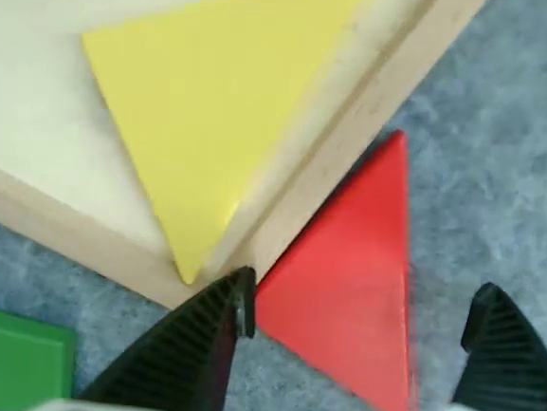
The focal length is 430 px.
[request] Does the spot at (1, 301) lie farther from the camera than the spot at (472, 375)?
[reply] yes
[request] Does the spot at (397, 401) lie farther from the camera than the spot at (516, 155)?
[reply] yes
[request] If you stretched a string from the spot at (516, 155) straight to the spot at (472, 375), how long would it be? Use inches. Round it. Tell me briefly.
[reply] My estimate is 2 inches.
